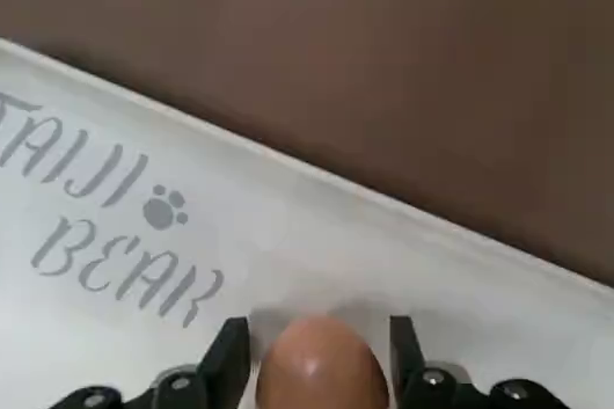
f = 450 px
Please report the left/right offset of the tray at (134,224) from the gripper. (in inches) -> Looks like 2.7 in to the left.
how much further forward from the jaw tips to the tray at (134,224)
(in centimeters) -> Roughly 0.9 cm.
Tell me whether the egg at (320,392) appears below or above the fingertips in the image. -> The egg at (320,392) appears below the fingertips in the image.
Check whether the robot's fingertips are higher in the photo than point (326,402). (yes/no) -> Yes.
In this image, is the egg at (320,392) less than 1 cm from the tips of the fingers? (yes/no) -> no
